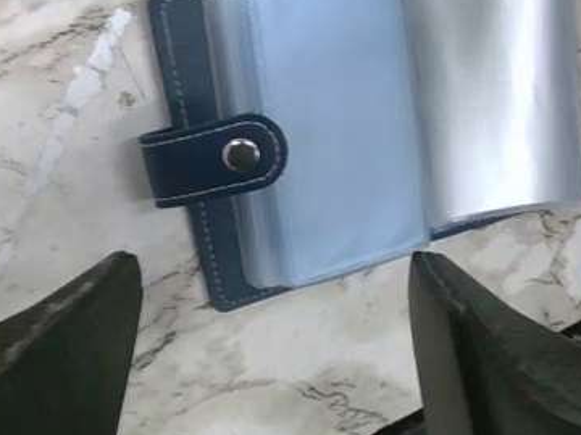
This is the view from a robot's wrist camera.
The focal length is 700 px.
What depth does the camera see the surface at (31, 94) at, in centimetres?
19.5 cm
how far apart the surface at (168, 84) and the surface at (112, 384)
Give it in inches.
4.0 in
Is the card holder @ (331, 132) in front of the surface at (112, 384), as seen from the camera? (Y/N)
N
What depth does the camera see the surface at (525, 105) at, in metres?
0.247 m
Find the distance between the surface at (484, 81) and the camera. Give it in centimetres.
24.4 cm
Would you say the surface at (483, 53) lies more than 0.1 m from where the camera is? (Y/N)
Y
